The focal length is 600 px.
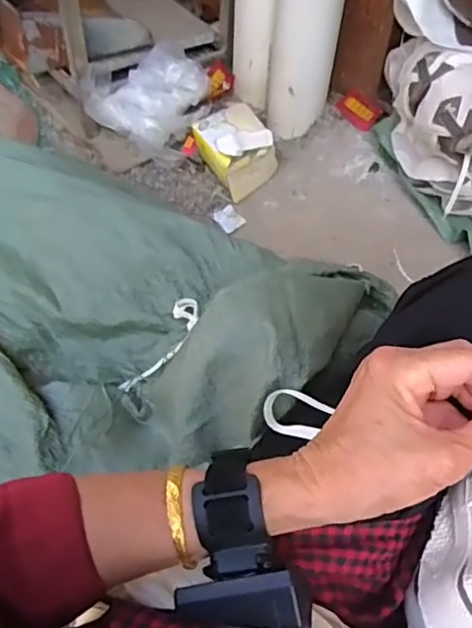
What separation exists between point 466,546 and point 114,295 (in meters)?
0.569

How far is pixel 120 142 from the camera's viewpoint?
120.9cm

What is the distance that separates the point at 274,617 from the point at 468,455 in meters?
0.129

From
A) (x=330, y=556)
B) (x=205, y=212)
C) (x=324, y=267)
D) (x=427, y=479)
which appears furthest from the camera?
(x=205, y=212)

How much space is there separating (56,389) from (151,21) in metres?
0.955

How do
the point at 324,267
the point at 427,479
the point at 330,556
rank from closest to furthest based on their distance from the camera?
1. the point at 427,479
2. the point at 330,556
3. the point at 324,267

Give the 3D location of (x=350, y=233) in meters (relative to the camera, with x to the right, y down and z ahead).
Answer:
(0.193, -0.133, 1.020)

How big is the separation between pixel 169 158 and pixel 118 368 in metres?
0.510

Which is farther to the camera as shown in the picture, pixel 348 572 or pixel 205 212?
pixel 205 212

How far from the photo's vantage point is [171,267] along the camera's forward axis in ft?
2.639

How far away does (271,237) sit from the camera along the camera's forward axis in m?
1.056

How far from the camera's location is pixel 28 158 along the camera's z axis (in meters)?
0.954

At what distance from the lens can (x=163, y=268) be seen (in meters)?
0.805

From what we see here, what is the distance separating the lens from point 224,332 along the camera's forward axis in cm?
62.8

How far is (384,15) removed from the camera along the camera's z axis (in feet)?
3.400

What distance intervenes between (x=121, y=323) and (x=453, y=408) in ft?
1.724

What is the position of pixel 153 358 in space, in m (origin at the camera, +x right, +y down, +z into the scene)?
(-0.107, 0.060, 0.790)

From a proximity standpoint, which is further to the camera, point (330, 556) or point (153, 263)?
point (153, 263)

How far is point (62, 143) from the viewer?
1209 mm

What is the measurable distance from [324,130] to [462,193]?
33.3 cm

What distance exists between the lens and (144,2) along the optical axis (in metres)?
1.364

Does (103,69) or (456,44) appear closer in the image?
(456,44)

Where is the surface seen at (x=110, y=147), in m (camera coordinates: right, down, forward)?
(-0.238, -0.313, 1.202)
